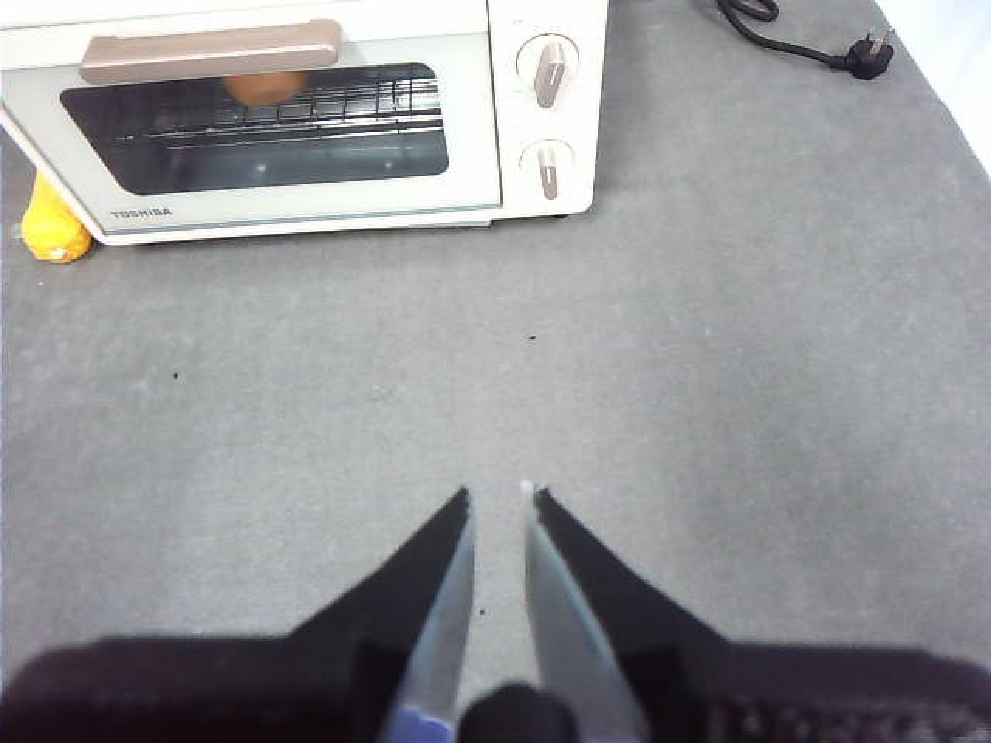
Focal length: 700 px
Question: Which one's further back, the oven or the beige bar handle?
Answer: the oven

Question: Could you tell me how long the beige bar handle is in the real world in cm?
Answer: Estimated 13.6 centimetres.

Question: The beige bar handle — how wide is it in reality in cm?
Answer: The beige bar handle: about 2.3 centimetres.

Question: How distant is the beige bar handle near (211,51) from the oven near (296,109) in cm?
Answer: 7.0 centimetres or so.

